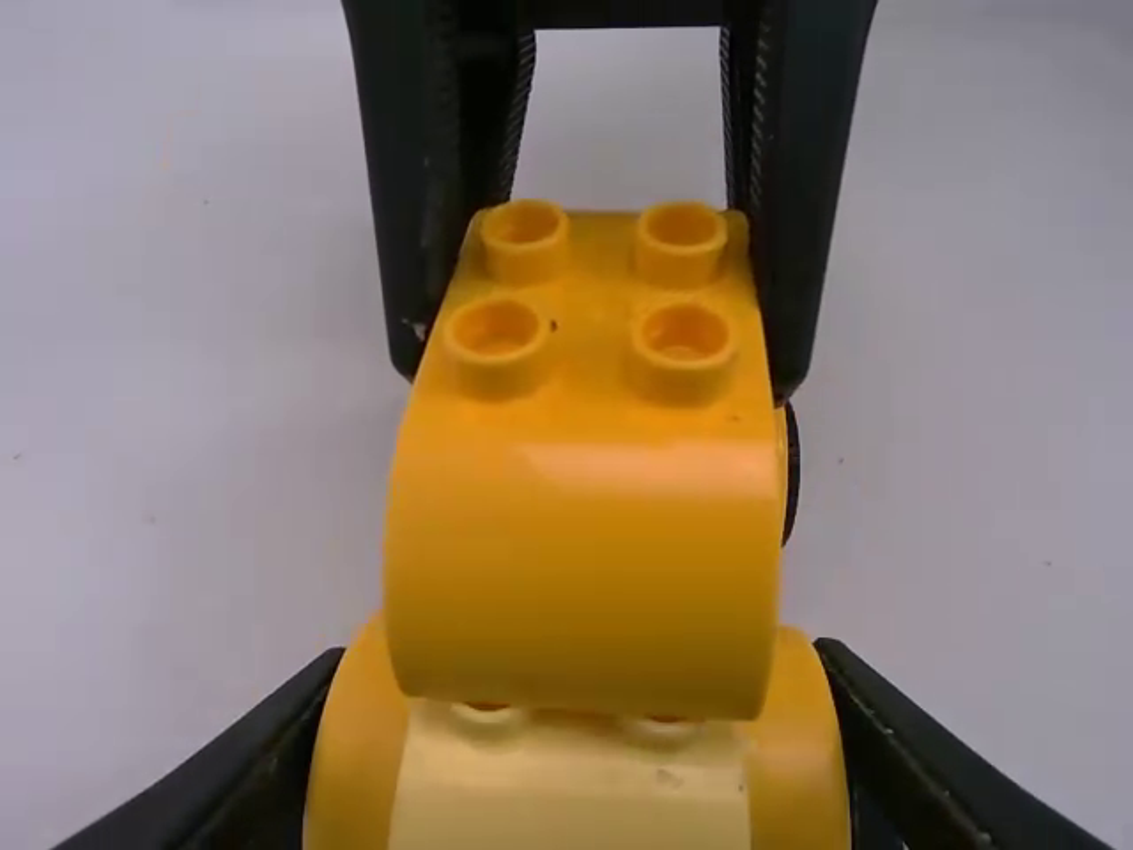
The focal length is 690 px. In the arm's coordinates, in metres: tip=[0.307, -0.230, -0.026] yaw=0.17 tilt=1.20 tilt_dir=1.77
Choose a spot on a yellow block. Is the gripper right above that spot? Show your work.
Yellow block: at (585, 523)
Going straight down, the gripper lands at: (585, 682)
Offset right in the image ≈ 0.002 m
Offset up in the image ≈ -0.003 m
Image right, in the arm's axes = (cos(yaw), sin(yaw)) = (cos(0.17), sin(0.17)) = (0.986, 0.169)
Image up, in the arm's axes = (-sin(yaw), cos(yaw)) = (-0.169, 0.986)
Move = offset right * image right + offset up * image up = 0.002 * (0.986, 0.169) + (-0.003) * (-0.169, 0.986) = (0.002, -0.003) m
Goal = tip + move = (0.307, -0.230) + (0.002, -0.003) = (0.309, -0.233) m
Length of the move = sqrt(0.002^2 + (-0.003)^2) = 0.004 m
Lined up (within 0.02 m)? 0.004 < 0.02, so yes
